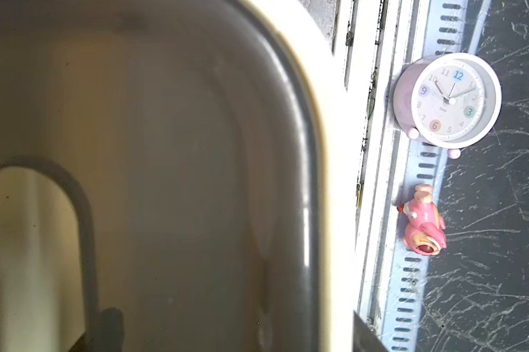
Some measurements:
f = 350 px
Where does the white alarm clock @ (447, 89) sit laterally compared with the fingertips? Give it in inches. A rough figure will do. 8 to the right
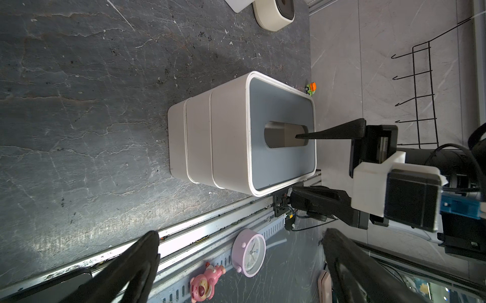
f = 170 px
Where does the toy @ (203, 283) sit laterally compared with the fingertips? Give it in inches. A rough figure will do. 3 to the left
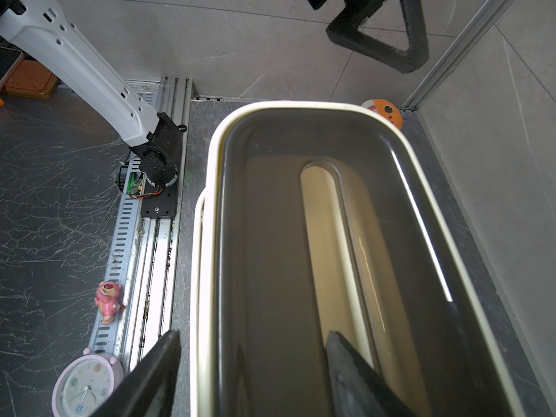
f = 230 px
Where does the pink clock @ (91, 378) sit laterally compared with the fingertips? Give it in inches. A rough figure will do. 10 to the left
